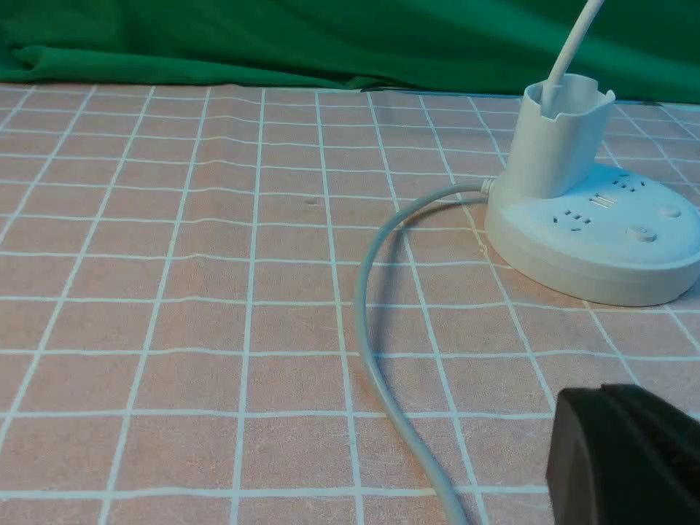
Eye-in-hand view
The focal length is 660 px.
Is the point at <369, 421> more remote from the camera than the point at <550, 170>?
No.
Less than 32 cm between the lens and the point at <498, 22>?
No.
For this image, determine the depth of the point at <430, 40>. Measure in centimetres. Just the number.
60.5
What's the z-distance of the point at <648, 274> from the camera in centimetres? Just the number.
36.2
